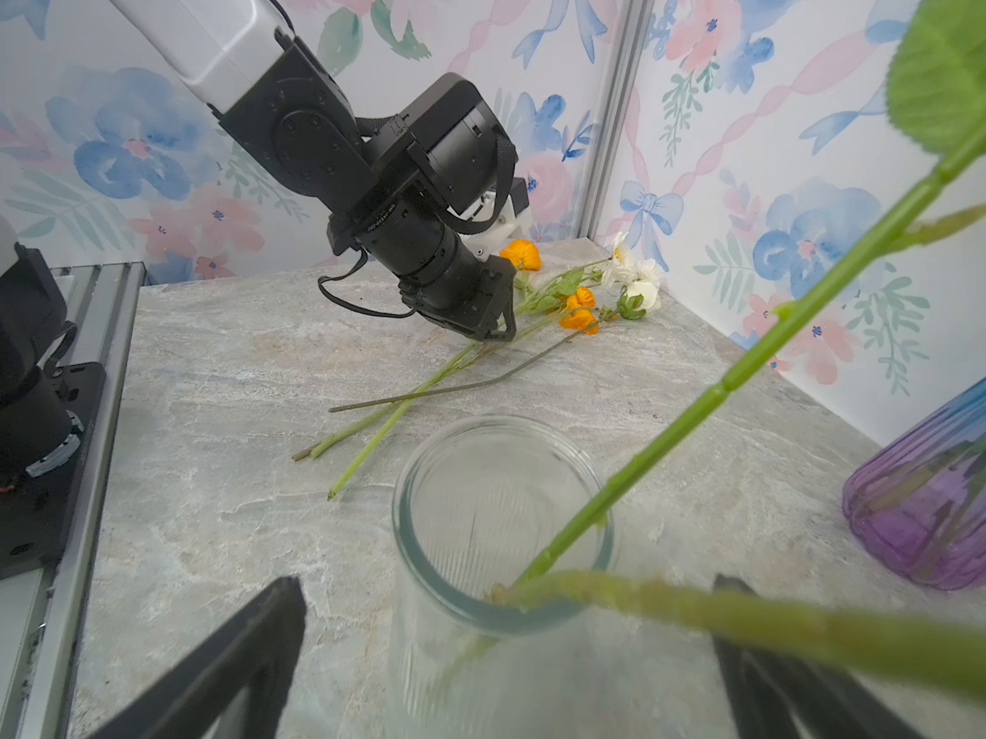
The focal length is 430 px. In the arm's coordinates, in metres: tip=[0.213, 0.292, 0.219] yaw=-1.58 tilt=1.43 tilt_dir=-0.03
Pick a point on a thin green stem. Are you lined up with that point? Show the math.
Thin green stem: pixel (967, 151)
Where the gripper would land, going straight down: (493, 633)
Gap right in the picture ≈ 0.084 m
Gap up in the picture ≈ 0.046 m
Picture right, in the arm's axes = (cos(yaw), sin(yaw)) = (cos(-1.58), sin(-1.58)) = (-0.009, -1.000)
Picture up, in the arm's axes = (-sin(yaw), cos(yaw)) = (1.000, -0.009)
Move = gap right × picture right + gap up × picture up = 0.084 × (-0.009, -1.000) + 0.046 × (1.000, -0.009) = (0.045, -0.084) m
Goal = tip + move = (0.213, 0.292) + (0.045, -0.084) = (0.258, 0.208) m
Distance to move = √(0.045² + (-0.084)²) = 0.095 m
Lined up (within 0.02 m)? 0.095 ≥ 0.02, so no
